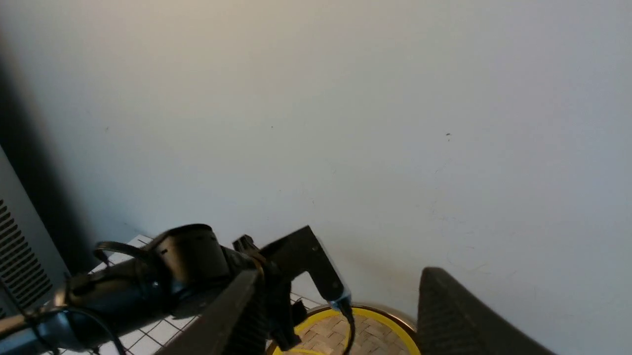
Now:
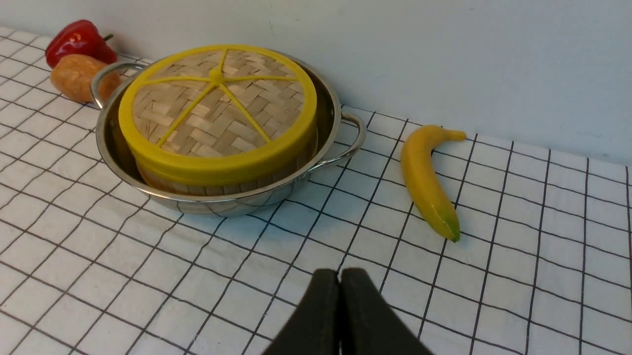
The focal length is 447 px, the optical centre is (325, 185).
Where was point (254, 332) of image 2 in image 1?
out of view
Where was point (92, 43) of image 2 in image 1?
hidden
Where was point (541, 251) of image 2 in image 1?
out of view
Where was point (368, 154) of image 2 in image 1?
out of view
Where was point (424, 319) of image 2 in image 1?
out of view
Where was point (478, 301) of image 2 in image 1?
out of view
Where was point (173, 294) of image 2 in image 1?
out of view
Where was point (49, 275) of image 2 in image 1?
out of view
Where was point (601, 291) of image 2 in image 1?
out of view
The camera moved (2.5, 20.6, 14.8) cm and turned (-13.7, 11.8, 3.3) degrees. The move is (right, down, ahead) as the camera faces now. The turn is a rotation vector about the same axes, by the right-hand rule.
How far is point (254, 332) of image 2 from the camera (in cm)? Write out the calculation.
Match in image 1: out of view, so can't triangulate
Depth by eye ≈ 42.3 cm
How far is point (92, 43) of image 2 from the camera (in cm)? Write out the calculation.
Match in image 1: hidden, so can't triangulate
Depth by eye ≈ 66.3 cm
